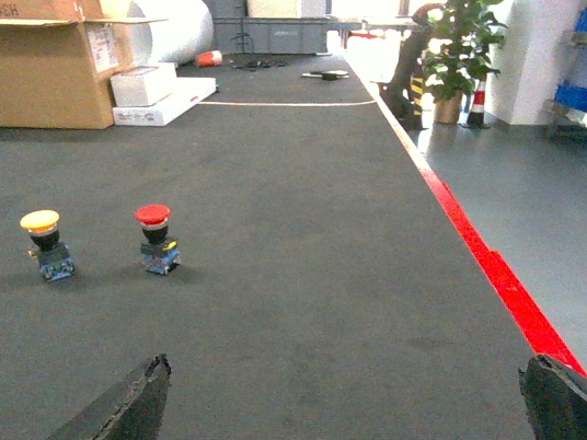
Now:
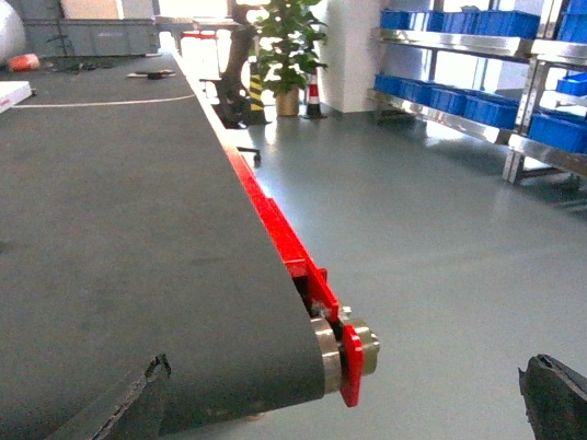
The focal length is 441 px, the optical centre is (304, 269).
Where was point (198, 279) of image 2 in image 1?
[426, 372]
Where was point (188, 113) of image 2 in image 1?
[371, 122]
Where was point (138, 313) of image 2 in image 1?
[354, 416]
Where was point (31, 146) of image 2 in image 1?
[216, 147]
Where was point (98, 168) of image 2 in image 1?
[282, 181]
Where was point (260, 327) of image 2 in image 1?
out of view
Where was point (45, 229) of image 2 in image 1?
[233, 256]
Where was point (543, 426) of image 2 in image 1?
on the gripper
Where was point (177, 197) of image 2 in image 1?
[376, 233]
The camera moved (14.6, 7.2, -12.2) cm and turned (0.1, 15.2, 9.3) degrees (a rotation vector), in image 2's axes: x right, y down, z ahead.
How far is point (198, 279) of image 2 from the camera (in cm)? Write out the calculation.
Same point in image 1: (426, 372)
Lens distortion: small
Corrected for the turn = (426, 372) rotated by (-0.1, -15.2, -9.3) degrees = (321, 358)
Disparity in x = 321 − 198 = 123 px
Pixels from centre = 321 − 304 = 17 px
Depth = (focal length × move right − pixels from centre × move ahead) / disparity = (441 × 14.6 − 17 × (-12.2)) / 123 = (6438.6 − (-207.4)) / 123 = 6646 / 123 = 54.0 cm
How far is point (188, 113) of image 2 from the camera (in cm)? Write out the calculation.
Same point in image 1: (371, 122)
Lens distortion: small
Corrected for the turn = (371, 122) rotated by (-0.1, -15.2, -9.3) degrees = (229, 123)
Disparity in x = 229 − 188 = 41 px
Pixels from centre = 229 − 304 = -75 px
Depth = (focal length × move right − pixels from centre × move ahead) / disparity = (441 × 14.6 − (-75) × (-12.2)) / 41 = (6438.6 − 915) / 41 = 5523.6 / 41 = 134.7 cm
